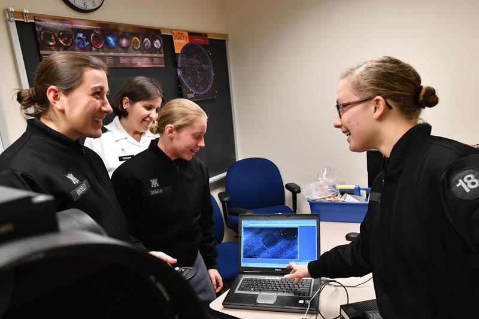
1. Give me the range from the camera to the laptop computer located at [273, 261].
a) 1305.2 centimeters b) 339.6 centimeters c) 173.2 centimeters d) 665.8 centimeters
c)
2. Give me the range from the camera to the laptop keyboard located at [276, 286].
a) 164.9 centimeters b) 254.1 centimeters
a)
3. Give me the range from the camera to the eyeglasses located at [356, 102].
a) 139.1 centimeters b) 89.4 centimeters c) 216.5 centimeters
a)
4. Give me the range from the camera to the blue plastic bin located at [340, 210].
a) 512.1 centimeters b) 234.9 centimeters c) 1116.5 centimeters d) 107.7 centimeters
b)
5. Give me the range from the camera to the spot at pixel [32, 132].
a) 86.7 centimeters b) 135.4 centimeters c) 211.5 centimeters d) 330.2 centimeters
b)
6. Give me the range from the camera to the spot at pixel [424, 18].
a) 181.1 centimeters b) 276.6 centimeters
b)
